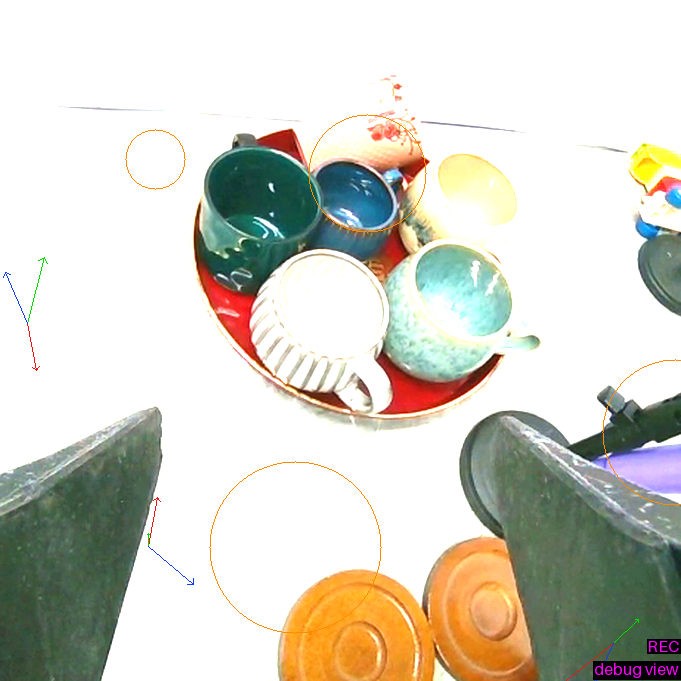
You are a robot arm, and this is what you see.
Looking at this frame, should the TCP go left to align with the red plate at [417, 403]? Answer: No
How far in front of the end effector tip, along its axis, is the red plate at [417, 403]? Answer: About 0.195 m
